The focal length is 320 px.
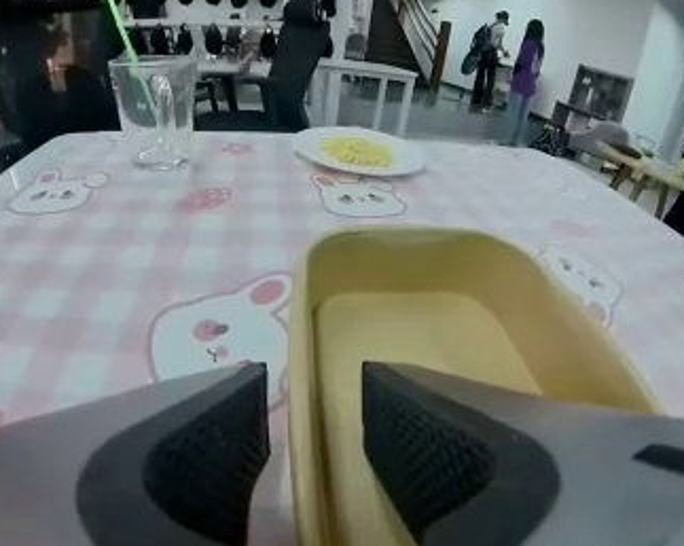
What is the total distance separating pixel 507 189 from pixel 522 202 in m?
0.03

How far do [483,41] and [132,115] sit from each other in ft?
18.91

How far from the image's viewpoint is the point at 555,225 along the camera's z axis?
0.30m

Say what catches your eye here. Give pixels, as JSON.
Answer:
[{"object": "clear tumbler", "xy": [155, 108]}]

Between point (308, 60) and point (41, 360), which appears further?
point (308, 60)

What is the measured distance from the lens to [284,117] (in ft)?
5.10

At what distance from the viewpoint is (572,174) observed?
45.9 centimetres

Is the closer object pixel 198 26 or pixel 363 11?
pixel 198 26

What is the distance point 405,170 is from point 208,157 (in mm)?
210

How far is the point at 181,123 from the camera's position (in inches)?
9.98

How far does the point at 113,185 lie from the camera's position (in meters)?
0.24

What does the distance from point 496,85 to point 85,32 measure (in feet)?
18.06

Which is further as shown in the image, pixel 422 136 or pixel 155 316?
pixel 422 136

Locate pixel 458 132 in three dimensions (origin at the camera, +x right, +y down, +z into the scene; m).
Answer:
(1.638, -1.888, 3.996)

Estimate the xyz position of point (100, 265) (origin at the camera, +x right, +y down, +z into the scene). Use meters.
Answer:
(-0.148, 0.001, 0.169)

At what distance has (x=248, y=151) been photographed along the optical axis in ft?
1.09

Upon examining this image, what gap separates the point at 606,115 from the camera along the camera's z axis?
129.88 inches

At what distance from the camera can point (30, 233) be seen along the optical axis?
0.17 metres
